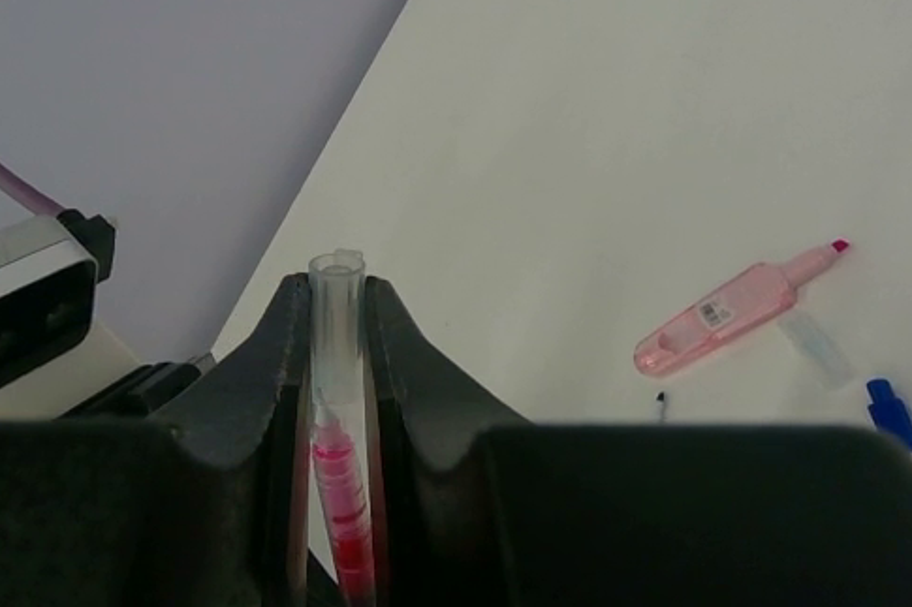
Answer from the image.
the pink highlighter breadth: 2.5 centimetres
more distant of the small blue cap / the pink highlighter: The pink highlighter
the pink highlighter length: 11.7 centimetres
